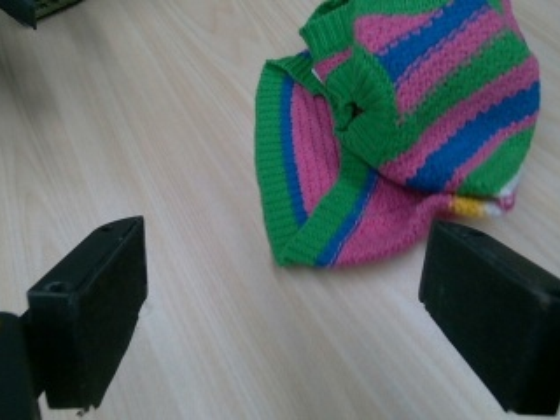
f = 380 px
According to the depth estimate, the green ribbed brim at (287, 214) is 0.216m from the camera.
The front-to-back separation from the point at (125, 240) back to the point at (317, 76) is 0.149m.
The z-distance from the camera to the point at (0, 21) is 0.317m.
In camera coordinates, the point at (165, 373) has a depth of 0.188m.
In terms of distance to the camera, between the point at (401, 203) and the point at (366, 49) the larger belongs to the point at (401, 203).
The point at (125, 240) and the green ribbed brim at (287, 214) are 0.142m apart.
